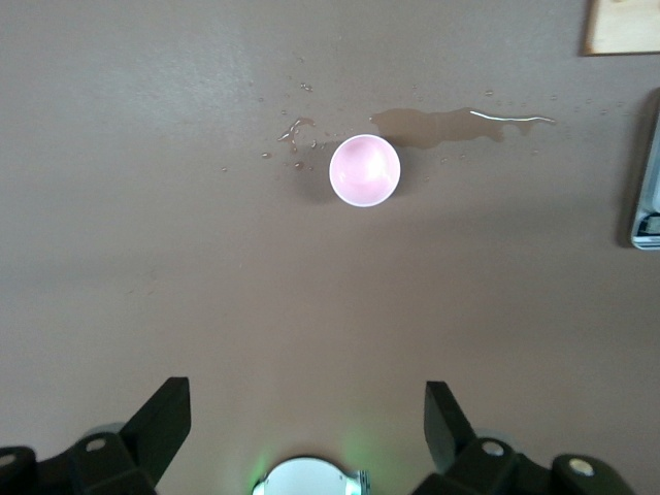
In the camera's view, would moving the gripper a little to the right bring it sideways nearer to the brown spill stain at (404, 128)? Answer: yes
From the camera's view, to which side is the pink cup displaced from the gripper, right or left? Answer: right
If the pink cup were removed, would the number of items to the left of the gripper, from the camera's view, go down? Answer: no
